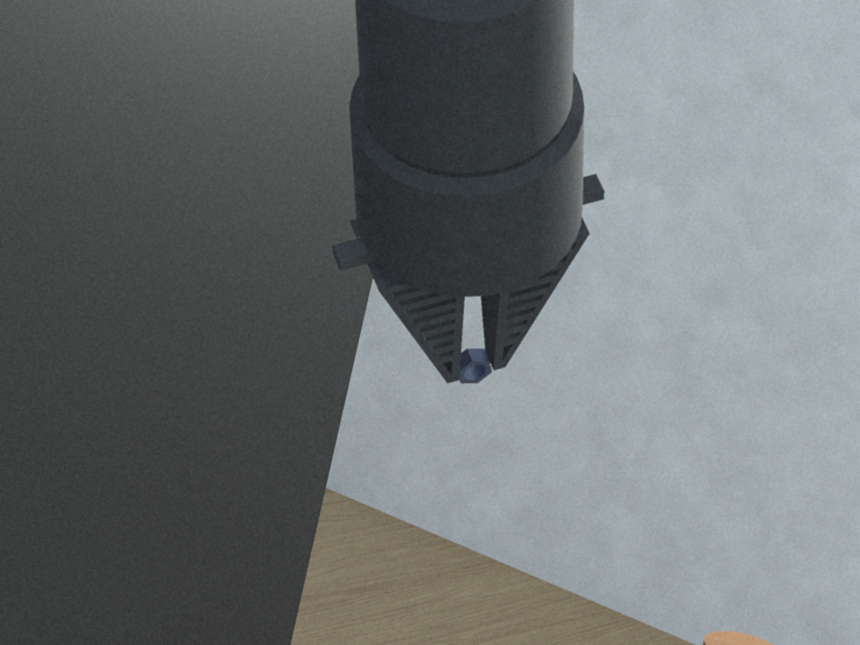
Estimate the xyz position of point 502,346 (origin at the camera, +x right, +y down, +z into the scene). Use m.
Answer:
(0.027, 0.009, 1.285)

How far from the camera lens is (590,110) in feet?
12.380

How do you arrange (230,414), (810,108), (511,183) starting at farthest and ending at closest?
(810,108), (230,414), (511,183)

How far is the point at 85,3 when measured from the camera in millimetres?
1393

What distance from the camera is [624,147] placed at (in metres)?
3.759

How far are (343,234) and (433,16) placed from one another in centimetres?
48.2

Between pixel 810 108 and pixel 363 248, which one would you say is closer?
pixel 363 248

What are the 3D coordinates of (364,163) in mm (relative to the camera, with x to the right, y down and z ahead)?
(-23, -55, 1180)

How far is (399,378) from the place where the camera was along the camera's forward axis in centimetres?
395.0

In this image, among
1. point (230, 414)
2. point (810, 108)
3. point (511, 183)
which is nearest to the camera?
point (511, 183)

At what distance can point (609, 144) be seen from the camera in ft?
12.361

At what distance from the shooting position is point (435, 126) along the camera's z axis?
1.142 meters

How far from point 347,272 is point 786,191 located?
6.962 feet

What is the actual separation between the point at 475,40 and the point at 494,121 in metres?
0.041

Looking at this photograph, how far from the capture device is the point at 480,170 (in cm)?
115.8

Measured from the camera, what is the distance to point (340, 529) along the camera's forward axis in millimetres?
3901

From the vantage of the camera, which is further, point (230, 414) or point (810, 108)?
point (810, 108)

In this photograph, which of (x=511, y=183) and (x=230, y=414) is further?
(x=230, y=414)

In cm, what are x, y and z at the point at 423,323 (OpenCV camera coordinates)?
(-0.2, 0.0, 125.1)

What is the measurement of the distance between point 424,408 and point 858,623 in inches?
22.61

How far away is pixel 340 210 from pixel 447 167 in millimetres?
416

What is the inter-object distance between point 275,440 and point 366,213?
0.407 meters

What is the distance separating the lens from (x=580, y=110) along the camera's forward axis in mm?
1183
